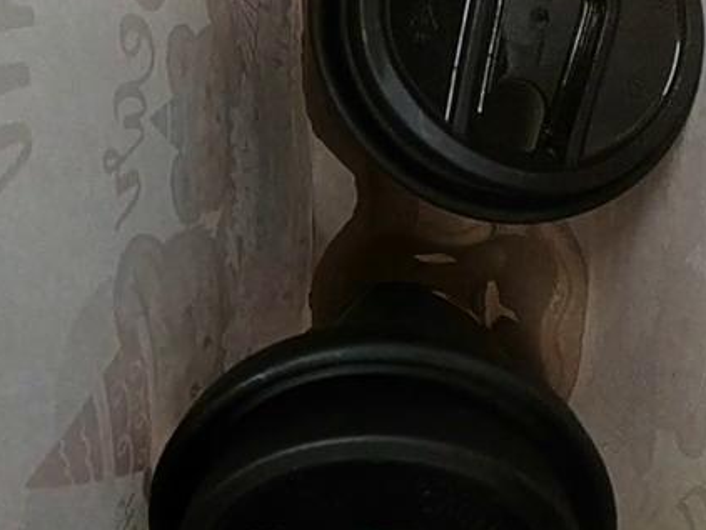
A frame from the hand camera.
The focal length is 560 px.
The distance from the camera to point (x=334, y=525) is 7.6 centimetres.
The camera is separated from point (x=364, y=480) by 7.5 centimetres.
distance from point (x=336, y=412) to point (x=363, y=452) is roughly 0.8 centimetres
